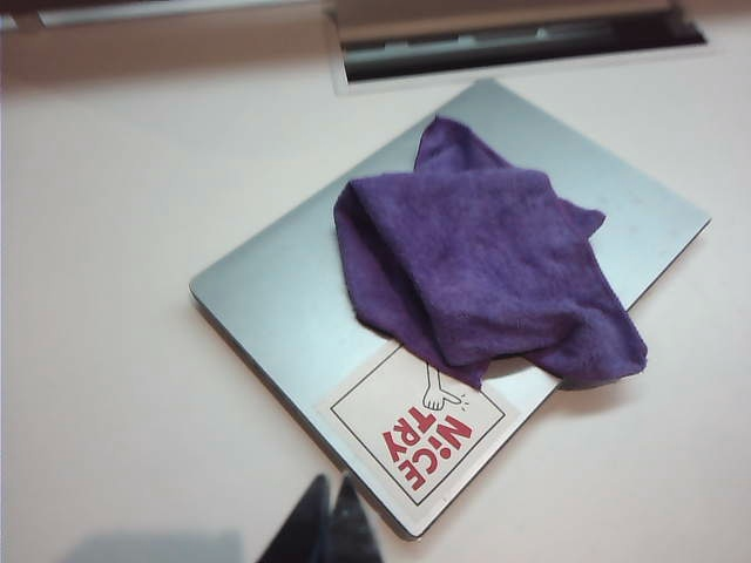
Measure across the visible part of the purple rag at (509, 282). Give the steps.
Actual size ≈ 22.4 cm
Edges: (348, 183), (644, 365)
Size in the image = √((644 − 348)² + (365 − 183)²) = 347 px
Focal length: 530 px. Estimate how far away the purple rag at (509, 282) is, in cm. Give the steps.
Depth = focal length × actual size / size in the image = 530 × 22.4 / 347 = 34.2 cm
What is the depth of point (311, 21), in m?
0.570
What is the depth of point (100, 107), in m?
0.499
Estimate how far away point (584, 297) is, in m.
0.351
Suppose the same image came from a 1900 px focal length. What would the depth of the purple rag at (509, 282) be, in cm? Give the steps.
Depth = focal length × actual size / size in the image = 1900 × 22.4 / 347 = 122.7 cm
